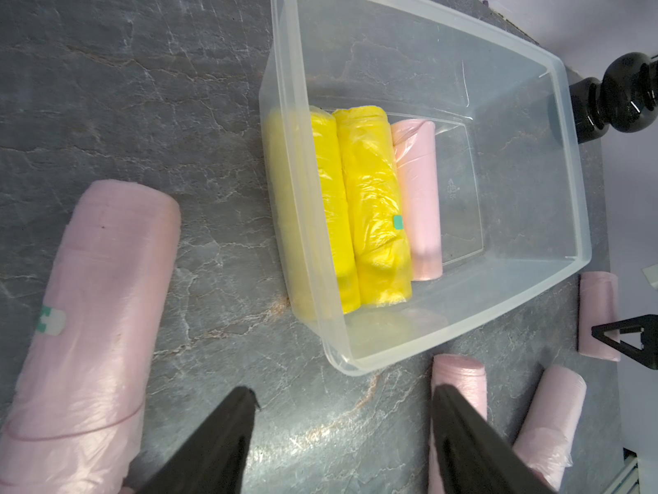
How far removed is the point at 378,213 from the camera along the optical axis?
198mm

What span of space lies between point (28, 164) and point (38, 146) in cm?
1.0

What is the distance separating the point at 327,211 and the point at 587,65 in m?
0.68

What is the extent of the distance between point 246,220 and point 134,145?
0.08 meters

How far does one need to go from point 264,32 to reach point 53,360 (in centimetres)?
23.6

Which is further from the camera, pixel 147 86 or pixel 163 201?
pixel 147 86

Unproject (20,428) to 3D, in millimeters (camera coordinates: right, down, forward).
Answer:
(-124, 68, 116)

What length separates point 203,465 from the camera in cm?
6.4

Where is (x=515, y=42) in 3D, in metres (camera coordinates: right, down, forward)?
(0.157, -0.160, 0.224)

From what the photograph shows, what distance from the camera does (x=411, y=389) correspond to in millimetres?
273

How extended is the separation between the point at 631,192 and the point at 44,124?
822mm

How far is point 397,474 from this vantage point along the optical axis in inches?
10.24

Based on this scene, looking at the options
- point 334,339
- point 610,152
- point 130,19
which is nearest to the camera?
point 334,339

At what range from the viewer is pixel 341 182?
0.19 metres

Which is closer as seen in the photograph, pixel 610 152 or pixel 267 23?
pixel 267 23

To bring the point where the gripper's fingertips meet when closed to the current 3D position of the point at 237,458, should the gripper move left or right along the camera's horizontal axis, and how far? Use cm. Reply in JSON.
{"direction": "left", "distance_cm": 3.1}

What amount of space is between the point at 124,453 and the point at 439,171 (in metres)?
0.33

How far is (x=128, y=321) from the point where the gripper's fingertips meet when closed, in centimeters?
10.6

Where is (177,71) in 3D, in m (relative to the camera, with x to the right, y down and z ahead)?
(-0.102, -0.111, 0.189)

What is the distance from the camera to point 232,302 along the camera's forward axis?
199 millimetres

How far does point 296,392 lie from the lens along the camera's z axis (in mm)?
218

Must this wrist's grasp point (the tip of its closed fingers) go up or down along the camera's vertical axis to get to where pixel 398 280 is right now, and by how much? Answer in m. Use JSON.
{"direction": "up", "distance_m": 0.026}

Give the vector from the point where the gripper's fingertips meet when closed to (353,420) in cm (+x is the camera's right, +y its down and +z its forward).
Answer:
(1.9, 9.1, 14.4)

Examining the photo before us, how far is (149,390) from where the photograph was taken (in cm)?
17.4

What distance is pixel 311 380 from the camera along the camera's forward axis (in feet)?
0.73

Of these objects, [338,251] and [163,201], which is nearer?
[163,201]

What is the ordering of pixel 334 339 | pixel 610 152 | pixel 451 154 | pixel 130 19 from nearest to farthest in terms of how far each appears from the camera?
1. pixel 334 339
2. pixel 130 19
3. pixel 451 154
4. pixel 610 152
